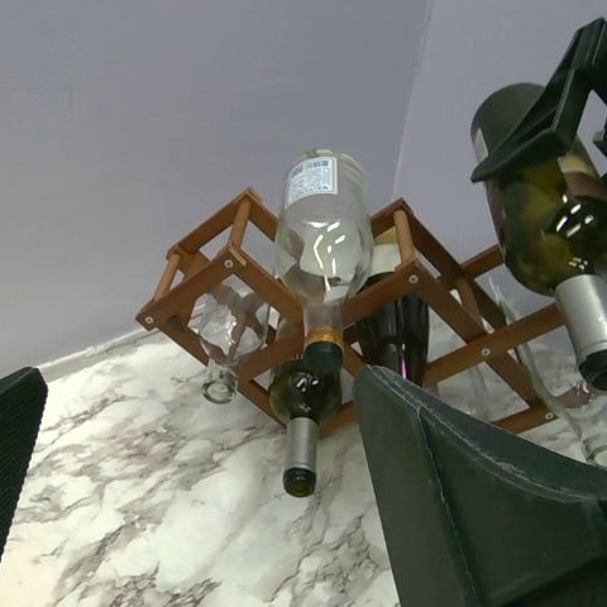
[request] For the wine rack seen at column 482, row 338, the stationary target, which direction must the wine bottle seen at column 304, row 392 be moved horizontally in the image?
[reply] right
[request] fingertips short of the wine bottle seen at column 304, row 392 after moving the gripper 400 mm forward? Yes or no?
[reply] no
